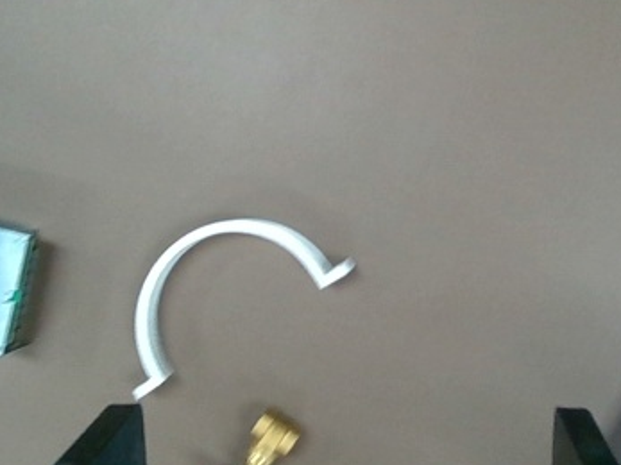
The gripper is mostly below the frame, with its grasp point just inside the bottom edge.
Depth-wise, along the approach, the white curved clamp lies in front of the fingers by 37.6 centimeters.
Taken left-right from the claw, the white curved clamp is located 18.3 centimeters left.
